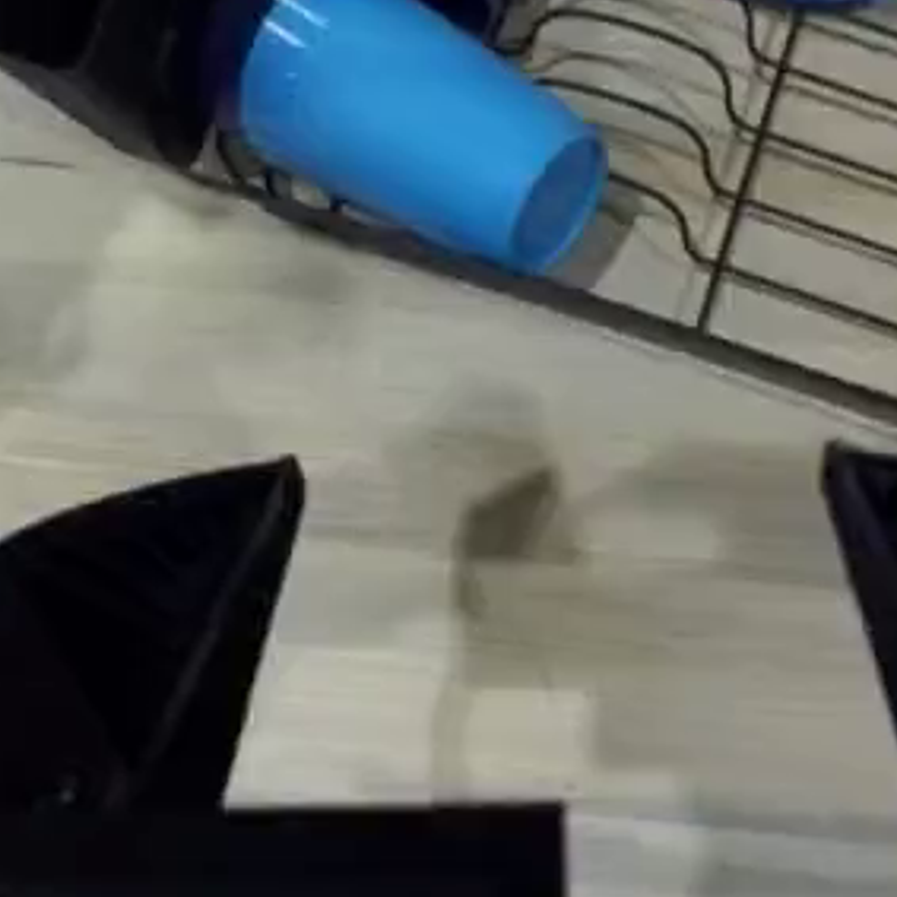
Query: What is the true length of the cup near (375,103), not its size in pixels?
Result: approx. 0.133 m
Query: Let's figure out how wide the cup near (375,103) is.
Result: approx. 0.065 m
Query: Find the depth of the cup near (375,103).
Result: approx. 0.356 m
